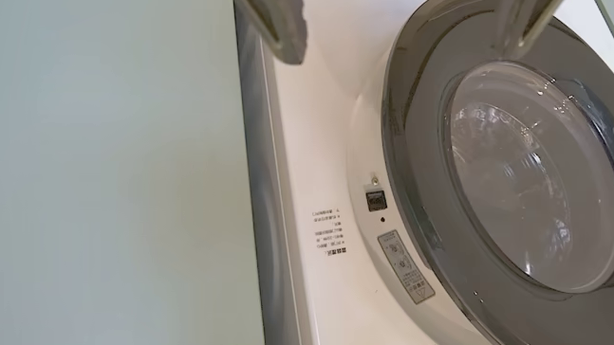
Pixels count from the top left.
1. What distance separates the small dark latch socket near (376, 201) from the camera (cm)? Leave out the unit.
54.6
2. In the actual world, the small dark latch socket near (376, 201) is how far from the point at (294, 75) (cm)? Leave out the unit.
18.1
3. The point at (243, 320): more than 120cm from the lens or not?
No.
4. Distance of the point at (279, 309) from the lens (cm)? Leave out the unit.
48.9
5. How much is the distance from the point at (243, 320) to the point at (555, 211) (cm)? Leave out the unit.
42.3
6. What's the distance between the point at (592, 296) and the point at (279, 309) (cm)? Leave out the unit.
36.3
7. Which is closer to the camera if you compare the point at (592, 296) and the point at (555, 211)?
point at (592, 296)
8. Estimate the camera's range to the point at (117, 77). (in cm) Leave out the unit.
54.4
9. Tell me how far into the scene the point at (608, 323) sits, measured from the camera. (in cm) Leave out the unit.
49.1
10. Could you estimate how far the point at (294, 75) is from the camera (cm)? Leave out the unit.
57.0
